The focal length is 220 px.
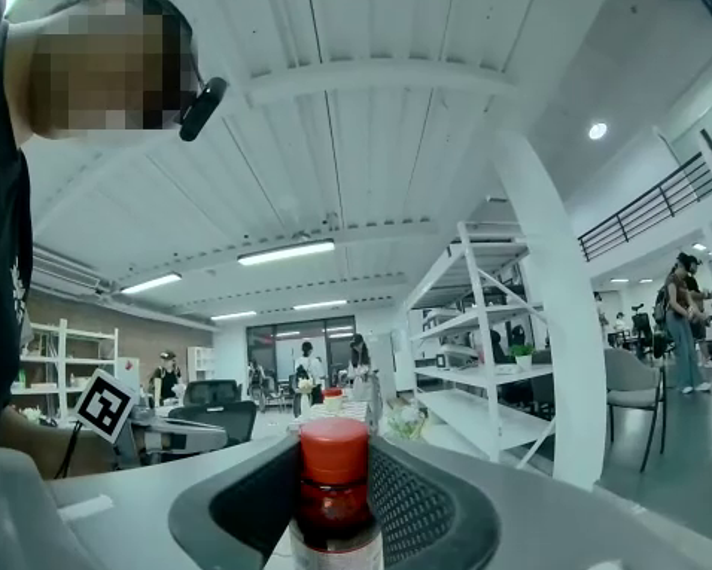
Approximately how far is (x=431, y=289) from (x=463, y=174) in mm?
1192

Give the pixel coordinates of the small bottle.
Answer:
(334, 529)

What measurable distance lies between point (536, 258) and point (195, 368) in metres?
5.722

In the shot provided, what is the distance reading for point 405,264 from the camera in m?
4.277

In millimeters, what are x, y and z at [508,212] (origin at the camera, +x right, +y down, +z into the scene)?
(4092, -2059, 5510)

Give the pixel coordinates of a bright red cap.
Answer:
(334, 453)

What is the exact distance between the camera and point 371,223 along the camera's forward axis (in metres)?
2.918

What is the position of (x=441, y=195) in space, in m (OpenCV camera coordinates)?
(0.976, -1.034, 2.491)

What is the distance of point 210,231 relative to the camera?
243.1 cm

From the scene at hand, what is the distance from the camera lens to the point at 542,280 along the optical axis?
3.931ft

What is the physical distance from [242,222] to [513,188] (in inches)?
102.57

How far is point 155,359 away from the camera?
3.461 m

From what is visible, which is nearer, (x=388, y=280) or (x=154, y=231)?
(x=154, y=231)

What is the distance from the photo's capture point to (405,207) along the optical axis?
2662 mm

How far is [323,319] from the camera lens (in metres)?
5.091

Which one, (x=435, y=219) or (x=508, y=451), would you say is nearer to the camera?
(x=508, y=451)

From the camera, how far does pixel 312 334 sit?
16.126 ft

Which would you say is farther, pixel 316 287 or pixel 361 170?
pixel 316 287

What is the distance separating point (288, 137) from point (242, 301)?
3.804 meters
